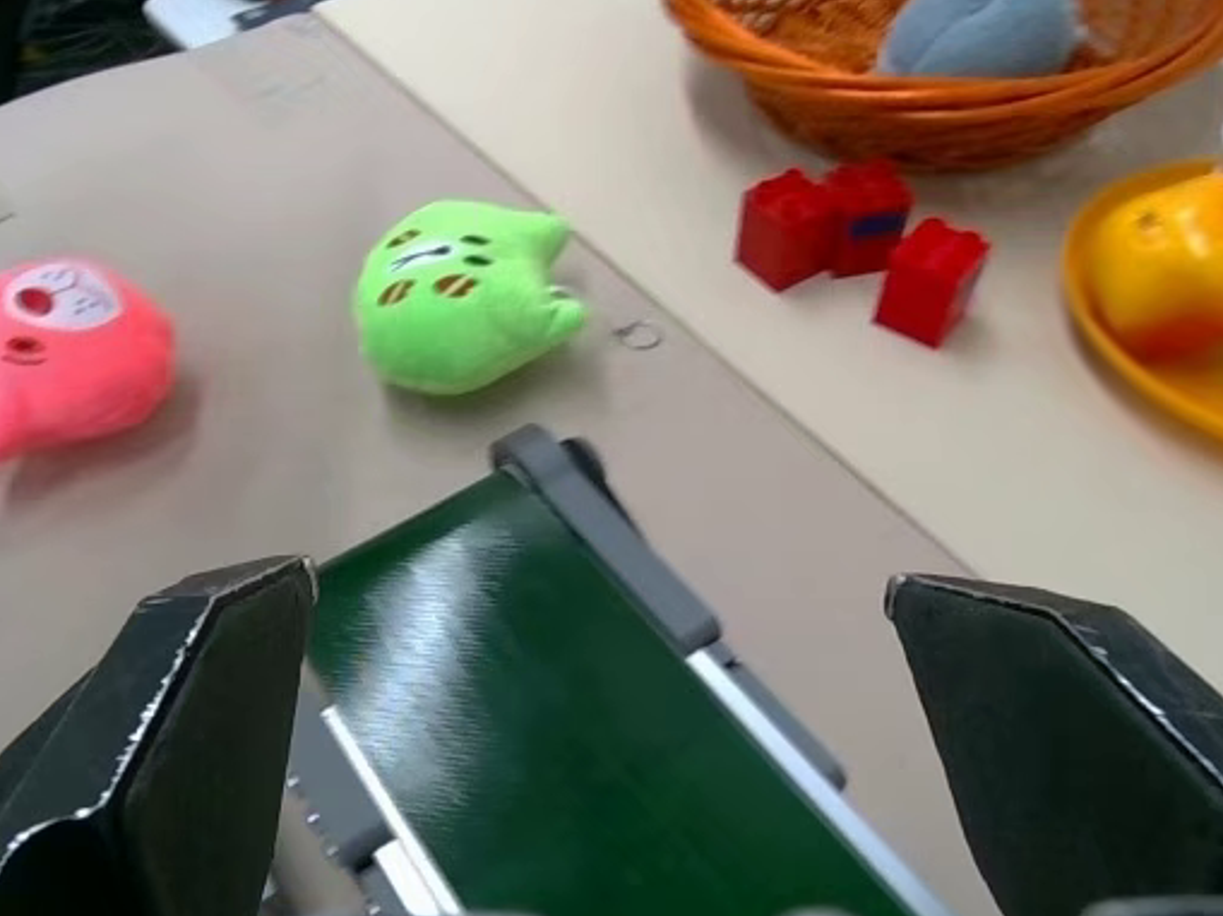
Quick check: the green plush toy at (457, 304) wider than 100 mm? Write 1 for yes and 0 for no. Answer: 0
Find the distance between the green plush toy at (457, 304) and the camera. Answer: Roughly 35.8 cm from the viewpoint.
